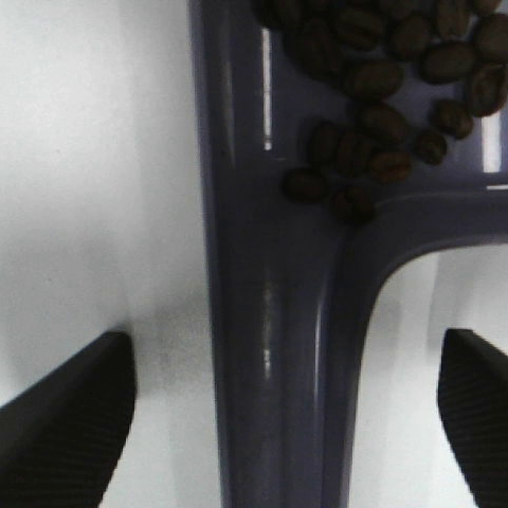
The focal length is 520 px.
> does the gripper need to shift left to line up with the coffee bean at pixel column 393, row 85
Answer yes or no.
No
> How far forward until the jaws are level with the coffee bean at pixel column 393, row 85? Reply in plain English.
Projected onto the approach axis, the distance from the fingertips to the coffee bean at pixel column 393, row 85 comes to 0.8 inches.
